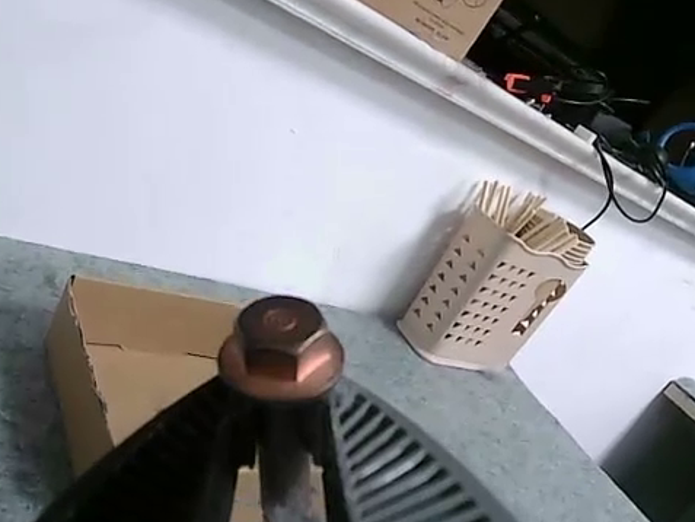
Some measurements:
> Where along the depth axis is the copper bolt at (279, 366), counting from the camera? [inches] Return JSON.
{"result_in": 4.3}
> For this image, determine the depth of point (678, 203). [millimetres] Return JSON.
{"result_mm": 772}
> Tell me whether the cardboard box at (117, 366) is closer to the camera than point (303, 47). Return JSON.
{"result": true}
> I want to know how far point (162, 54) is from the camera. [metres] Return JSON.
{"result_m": 0.454}
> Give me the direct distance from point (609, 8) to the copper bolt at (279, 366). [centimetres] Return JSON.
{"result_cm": 104.5}
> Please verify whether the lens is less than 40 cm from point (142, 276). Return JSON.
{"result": false}
